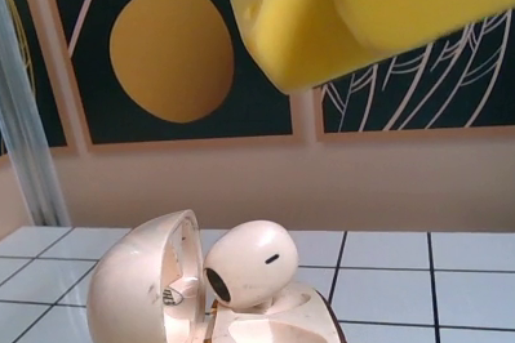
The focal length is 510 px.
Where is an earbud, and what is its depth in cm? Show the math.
Position in the image: (252, 262)
Edge pixels: (218, 297), (285, 229)
Span in pixels = √((285 − 218)² + (297 − 229)²) = 95 px
True span ≈ 1.8 cm
Depth = focal length × true span ÷ span in pixels = 510 × 1.8 ÷ 95 = 9.7 cm
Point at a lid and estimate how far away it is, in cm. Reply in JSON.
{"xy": [145, 301], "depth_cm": 6.7}
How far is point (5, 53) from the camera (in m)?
0.718
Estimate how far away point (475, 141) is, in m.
0.627
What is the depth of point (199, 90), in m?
0.690
